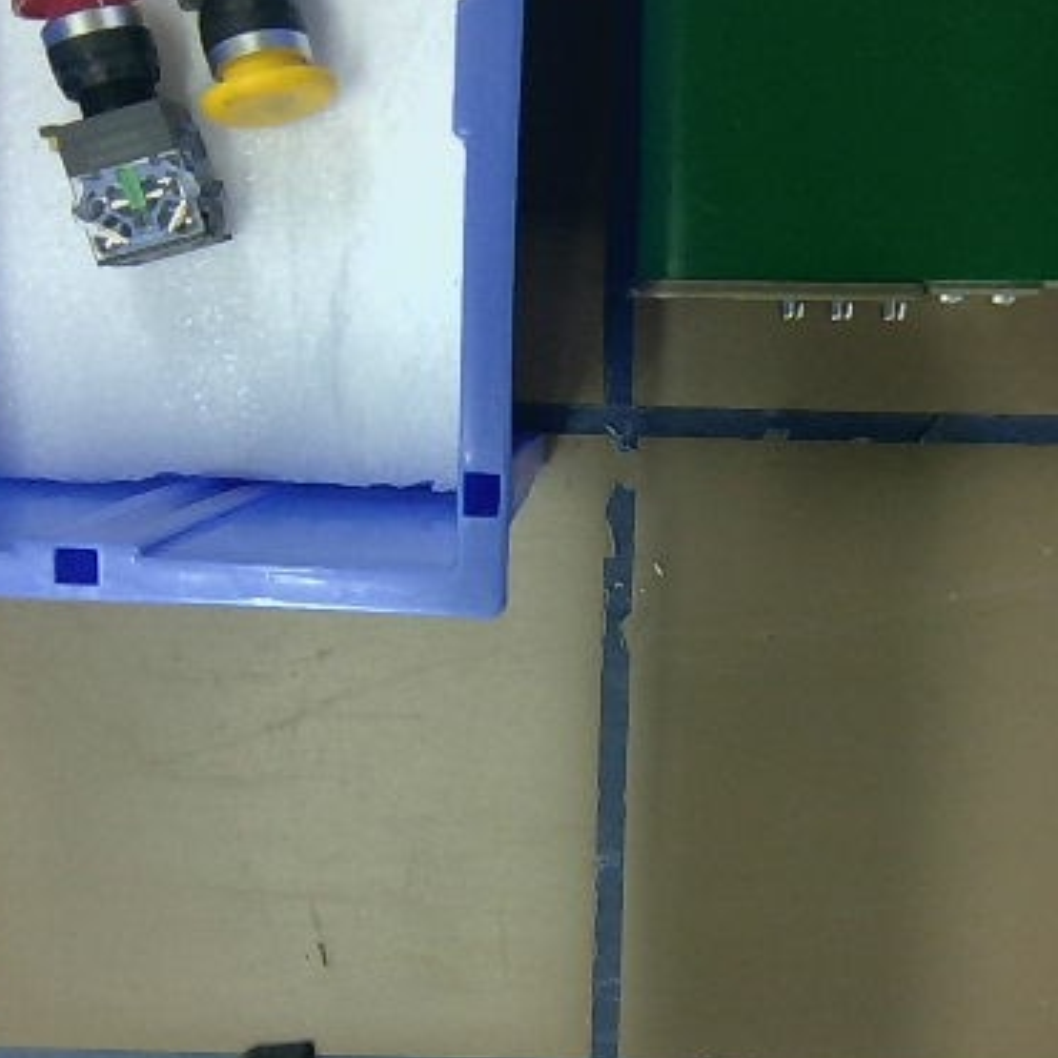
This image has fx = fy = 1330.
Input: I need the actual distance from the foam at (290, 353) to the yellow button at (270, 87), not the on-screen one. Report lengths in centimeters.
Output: 7.5 centimeters.
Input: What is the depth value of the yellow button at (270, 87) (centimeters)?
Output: 36.9 centimeters.
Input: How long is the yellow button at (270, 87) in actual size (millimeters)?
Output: 34 millimeters.
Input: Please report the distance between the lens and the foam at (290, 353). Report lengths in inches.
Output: 15.8 inches.
